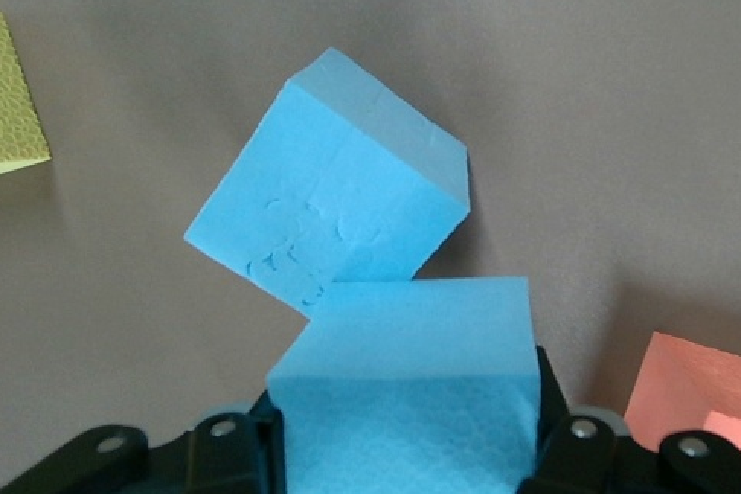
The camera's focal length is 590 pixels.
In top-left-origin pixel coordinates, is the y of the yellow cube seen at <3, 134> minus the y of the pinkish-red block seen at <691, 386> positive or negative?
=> Negative.
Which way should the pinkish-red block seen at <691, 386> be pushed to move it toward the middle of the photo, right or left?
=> Left.
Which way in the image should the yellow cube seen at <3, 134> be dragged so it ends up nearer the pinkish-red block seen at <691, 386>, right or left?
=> Right.
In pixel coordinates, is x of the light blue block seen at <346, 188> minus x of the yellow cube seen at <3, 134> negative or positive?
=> Positive.
